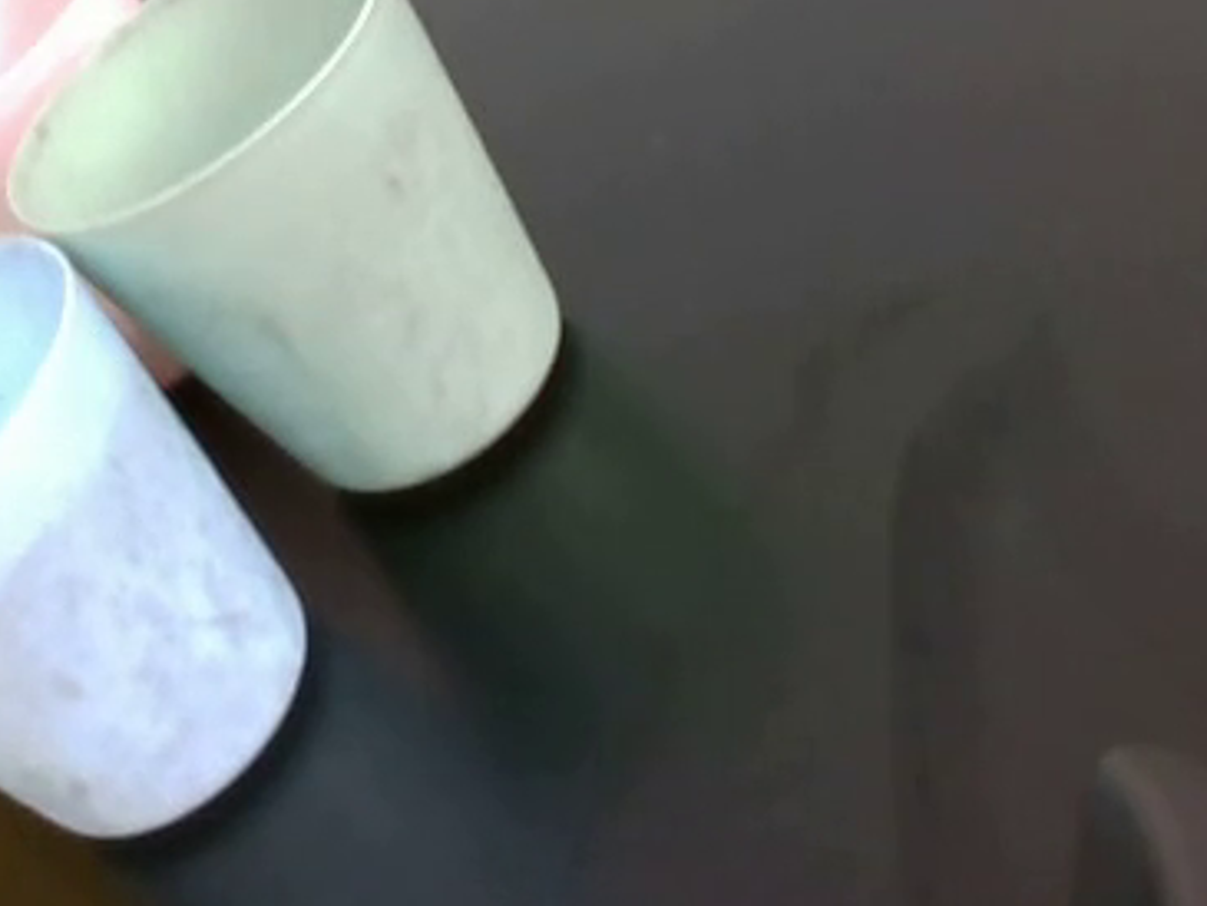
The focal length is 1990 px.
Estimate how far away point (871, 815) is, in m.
0.25
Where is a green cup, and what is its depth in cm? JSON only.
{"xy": [319, 193], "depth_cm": 29.2}
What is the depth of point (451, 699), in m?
0.30
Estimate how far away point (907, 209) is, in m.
0.32
